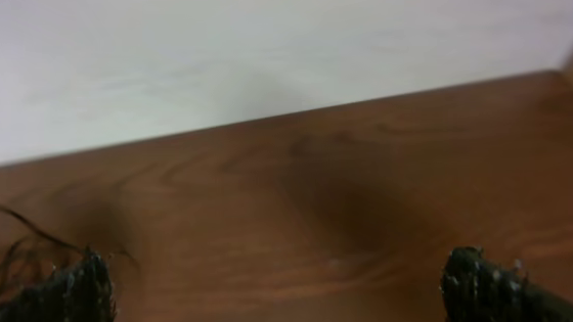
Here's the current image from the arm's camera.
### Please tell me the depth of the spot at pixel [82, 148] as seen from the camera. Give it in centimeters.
63.8cm.

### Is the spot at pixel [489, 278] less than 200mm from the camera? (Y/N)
Y.

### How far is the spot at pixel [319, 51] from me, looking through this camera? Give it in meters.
0.563m.

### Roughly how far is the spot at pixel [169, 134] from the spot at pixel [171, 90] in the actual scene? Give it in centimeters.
11.3cm.

